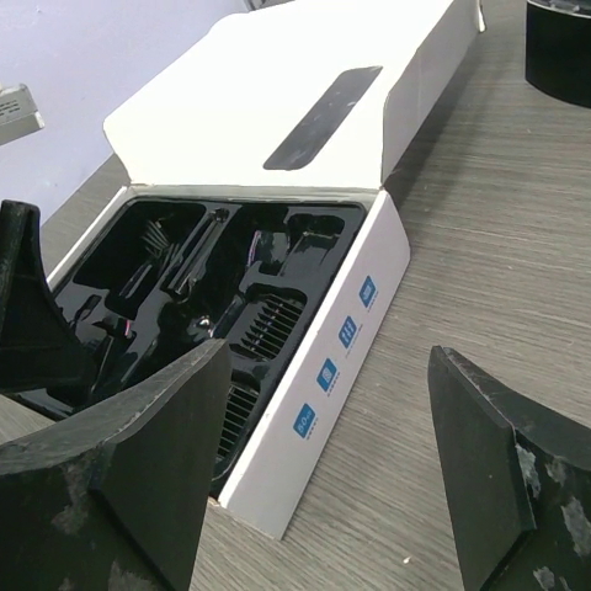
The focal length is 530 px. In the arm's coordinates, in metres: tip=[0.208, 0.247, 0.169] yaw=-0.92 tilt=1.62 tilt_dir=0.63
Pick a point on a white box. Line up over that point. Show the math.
White box: at (198, 129)
Going straight down, the gripper lands at: (457, 532)
Offset right in the image ≈ -0.166 m
Offset up in the image ≈ 0.361 m
Image right, in the arm's axes = (cos(yaw), sin(yaw)) = (cos(-0.92), sin(-0.92)) = (0.606, -0.796)
Image up, in the arm's axes = (-sin(yaw), cos(yaw)) = (0.796, 0.606)
Move = offset right × image right + offset up × image up = -0.166 × (0.606, -0.796) + 0.361 × (0.796, 0.606) = (0.187, 0.351) m
Goal = tip + move = (0.208, 0.247) + (0.187, 0.351) = (0.395, 0.598) m
Length of the move = √(0.187² + 0.351²) = 0.398 m
Lined up to begin with (within 0.02 m)? 0.398 ≥ 0.02, so no
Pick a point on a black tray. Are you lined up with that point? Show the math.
Black tray: at (195, 271)
Going straight down, the gripper lands at: (457, 532)
Offset right in the image ≈ -0.143 m
Offset up in the image ≈ 0.179 m
Image right, in the arm's axes = (cos(yaw), sin(yaw)) = (cos(-0.92), sin(-0.92)) = (0.606, -0.796)
Image up, in the arm's axes = (-sin(yaw), cos(yaw)) = (0.796, 0.606)
Move = offset right × image right + offset up × image up = -0.143 × (0.606, -0.796) + 0.179 × (0.796, 0.606) = (0.056, 0.222) m
Goal = tip + move = (0.208, 0.247) + (0.056, 0.222) = (0.264, 0.469) m
Length of the move = √(0.056² + 0.222²) = 0.229 m
Lined up (within 0.02 m)? 0.229 ≥ 0.02, so no
